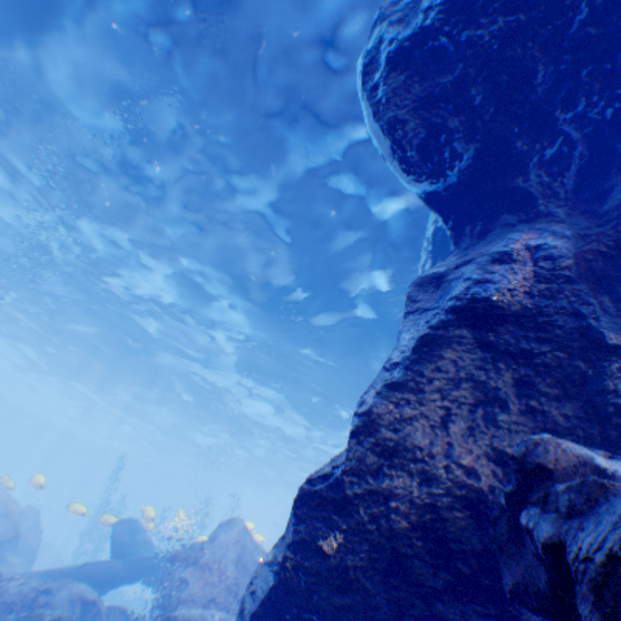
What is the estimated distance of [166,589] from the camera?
1153 centimetres

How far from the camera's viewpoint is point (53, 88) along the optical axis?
512 inches

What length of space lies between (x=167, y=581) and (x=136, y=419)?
37.9 metres

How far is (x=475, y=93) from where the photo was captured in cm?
469

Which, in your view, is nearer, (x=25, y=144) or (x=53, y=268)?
(x=25, y=144)

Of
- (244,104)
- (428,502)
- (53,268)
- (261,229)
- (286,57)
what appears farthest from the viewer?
(53,268)

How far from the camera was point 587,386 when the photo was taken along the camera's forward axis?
3.85m

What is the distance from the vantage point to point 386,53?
16.1ft

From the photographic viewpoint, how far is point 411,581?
392 centimetres

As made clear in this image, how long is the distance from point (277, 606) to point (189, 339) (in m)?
21.1

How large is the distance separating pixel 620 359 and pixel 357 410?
213 cm

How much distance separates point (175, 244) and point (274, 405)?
1457cm

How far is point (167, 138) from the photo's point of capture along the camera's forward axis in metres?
13.1

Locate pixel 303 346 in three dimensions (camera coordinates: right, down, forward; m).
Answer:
(-0.25, 1.54, 21.19)

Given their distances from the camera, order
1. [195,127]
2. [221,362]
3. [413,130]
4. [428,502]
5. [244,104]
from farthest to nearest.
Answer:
[221,362] → [195,127] → [244,104] → [413,130] → [428,502]

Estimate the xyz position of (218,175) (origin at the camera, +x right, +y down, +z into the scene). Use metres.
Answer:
(-2.49, -3.72, 13.65)

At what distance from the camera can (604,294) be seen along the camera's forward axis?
4.03m

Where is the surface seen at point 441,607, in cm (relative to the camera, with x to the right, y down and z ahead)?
(102, 231, 382)

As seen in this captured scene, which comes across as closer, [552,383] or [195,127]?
[552,383]

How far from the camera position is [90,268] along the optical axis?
21674 millimetres

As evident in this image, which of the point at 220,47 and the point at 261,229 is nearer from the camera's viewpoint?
the point at 220,47

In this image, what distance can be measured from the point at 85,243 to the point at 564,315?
1943 cm

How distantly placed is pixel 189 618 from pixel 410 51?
9.43 metres
